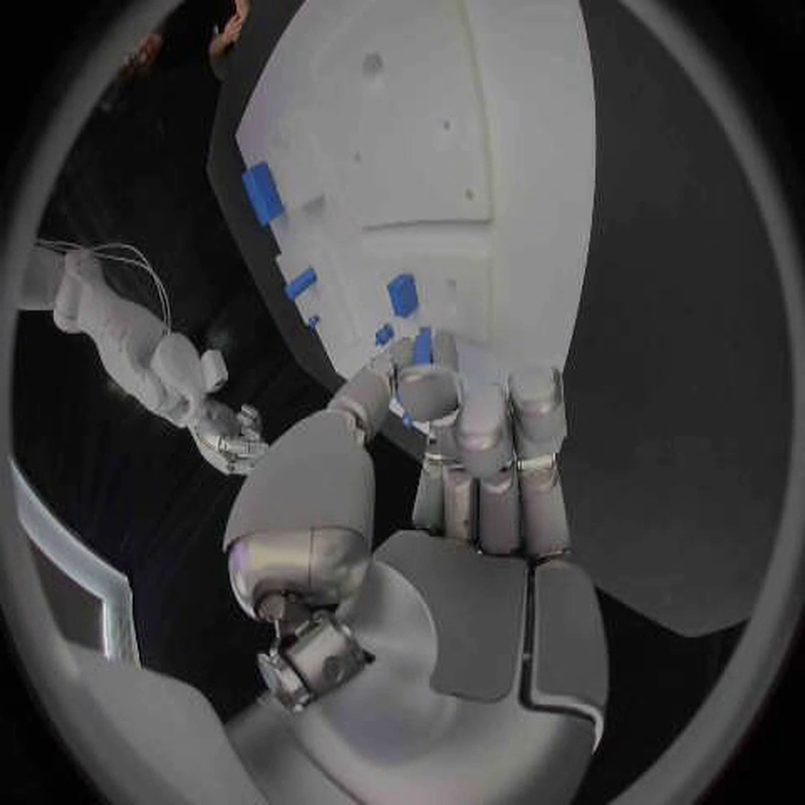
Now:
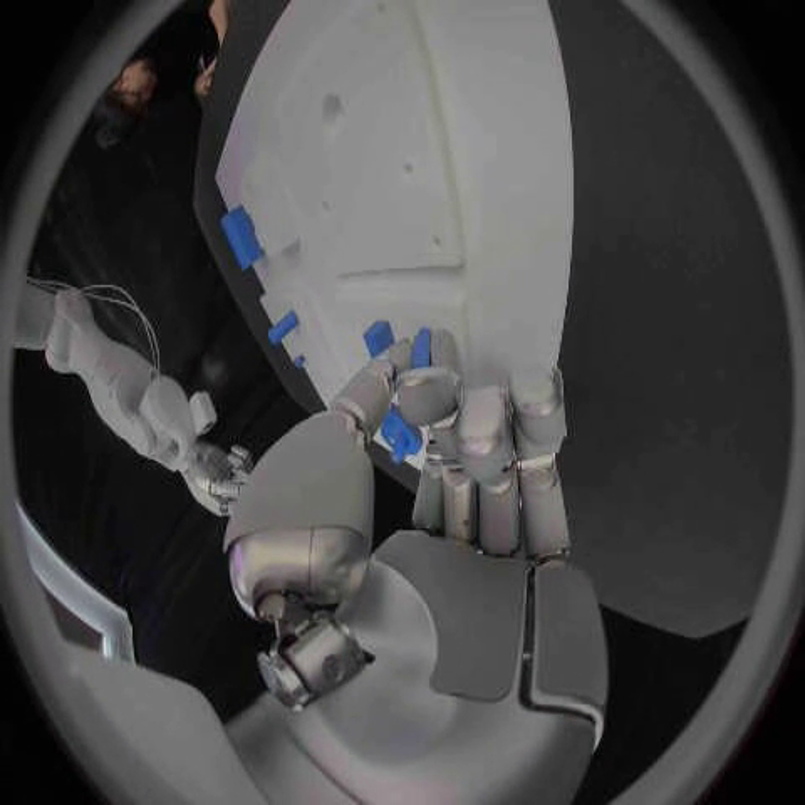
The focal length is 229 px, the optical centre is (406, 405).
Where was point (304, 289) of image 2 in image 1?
[325, 245]
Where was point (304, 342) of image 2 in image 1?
[320, 302]
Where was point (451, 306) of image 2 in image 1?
[478, 260]
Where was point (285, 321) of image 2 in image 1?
[302, 278]
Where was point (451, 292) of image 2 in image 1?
[478, 248]
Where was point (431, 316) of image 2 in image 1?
[457, 270]
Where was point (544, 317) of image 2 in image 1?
[567, 279]
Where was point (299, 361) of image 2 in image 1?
[312, 323]
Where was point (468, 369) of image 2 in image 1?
[490, 327]
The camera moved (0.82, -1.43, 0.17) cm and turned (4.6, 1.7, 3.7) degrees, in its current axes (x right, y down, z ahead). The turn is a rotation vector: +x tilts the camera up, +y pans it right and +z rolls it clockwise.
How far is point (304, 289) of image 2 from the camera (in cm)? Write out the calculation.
Match in image 1: (325, 245)
Lens distortion: too large to triangulate
Depth: about 21.8 cm
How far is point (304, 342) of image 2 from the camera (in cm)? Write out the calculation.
Match in image 1: (320, 302)
Lens distortion: too large to triangulate
Depth: about 27.6 cm
